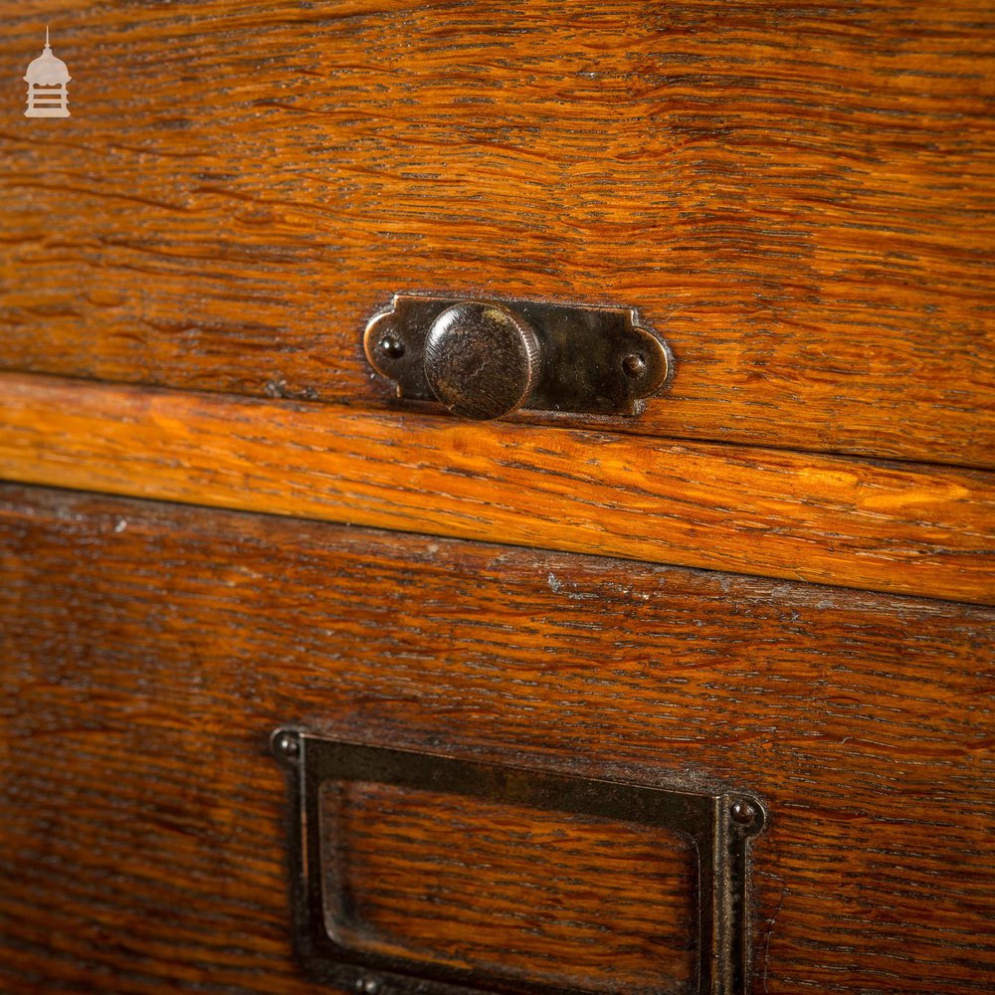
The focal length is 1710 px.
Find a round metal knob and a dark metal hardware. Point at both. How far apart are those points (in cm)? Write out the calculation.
Round metal knob: at (481, 359), depth: about 27.3 cm
Dark metal hardware: at (516, 356), depth: about 27.2 cm
Offset in the image plane: about 0.6 cm
Depth offset = 27.3 - 27.2 = 0.1 cm
Distance = sqrt(offset in the image plane^2 + depth offset^2) = sqrt(0.6^2 + 0.1^2) = 0.6 cm
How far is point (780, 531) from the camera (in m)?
0.272
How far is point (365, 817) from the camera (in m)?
0.303
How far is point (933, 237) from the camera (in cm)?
25.6
